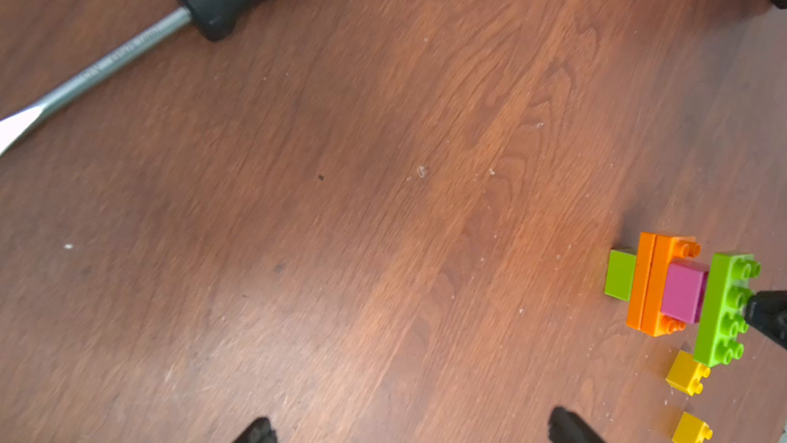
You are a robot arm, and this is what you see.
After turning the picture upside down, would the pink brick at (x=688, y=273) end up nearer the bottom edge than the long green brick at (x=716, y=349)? Yes.
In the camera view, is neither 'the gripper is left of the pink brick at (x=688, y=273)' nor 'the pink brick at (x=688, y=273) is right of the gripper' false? Yes.
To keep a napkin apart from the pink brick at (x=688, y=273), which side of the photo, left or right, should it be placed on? Left.
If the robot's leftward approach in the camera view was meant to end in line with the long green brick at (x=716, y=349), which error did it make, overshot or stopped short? Overshot.
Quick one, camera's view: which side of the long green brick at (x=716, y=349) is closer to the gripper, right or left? Left.
